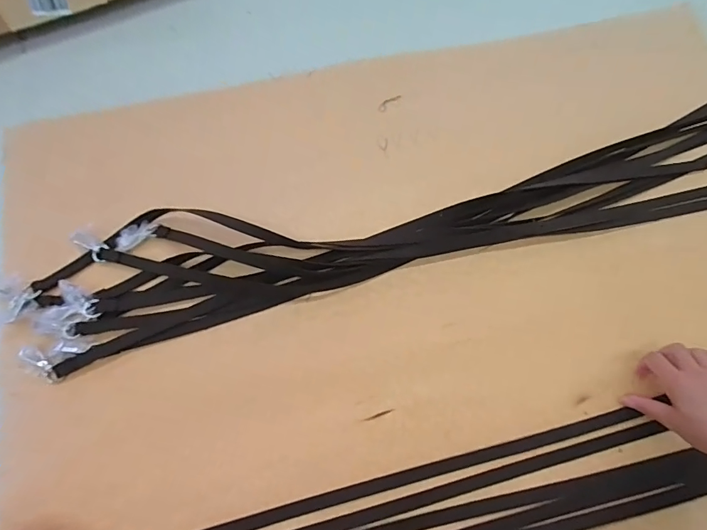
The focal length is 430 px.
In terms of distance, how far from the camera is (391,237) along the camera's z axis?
0.580m

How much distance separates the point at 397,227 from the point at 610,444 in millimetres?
373

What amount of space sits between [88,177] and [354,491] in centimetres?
51.8

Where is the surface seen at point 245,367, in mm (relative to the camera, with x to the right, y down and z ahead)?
(-126, 124, 521)

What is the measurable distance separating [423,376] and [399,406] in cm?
4.6

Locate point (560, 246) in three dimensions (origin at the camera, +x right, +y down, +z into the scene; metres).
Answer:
(0.285, -0.024, 0.564)

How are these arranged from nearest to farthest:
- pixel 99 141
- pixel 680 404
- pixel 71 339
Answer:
pixel 680 404 < pixel 71 339 < pixel 99 141

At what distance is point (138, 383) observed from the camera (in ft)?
1.701

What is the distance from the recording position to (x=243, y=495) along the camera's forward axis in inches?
18.58

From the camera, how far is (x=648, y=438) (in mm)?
459

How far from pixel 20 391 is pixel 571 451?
63.9 centimetres

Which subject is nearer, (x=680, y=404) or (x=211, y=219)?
(x=680, y=404)

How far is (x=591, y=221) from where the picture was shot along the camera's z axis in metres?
0.577

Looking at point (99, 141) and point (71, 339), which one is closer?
point (71, 339)

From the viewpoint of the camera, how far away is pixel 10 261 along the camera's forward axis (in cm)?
60.0

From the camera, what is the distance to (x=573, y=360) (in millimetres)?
501

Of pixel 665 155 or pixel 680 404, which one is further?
pixel 665 155

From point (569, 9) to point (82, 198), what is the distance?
0.937 meters

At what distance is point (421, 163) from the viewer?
24.65 inches

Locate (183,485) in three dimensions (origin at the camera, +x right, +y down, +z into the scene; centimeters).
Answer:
(-18.5, 24.5, 47.8)

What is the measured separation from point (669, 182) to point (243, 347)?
62.9 centimetres

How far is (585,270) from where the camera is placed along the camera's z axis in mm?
552

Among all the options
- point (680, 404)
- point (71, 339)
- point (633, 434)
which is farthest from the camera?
point (71, 339)
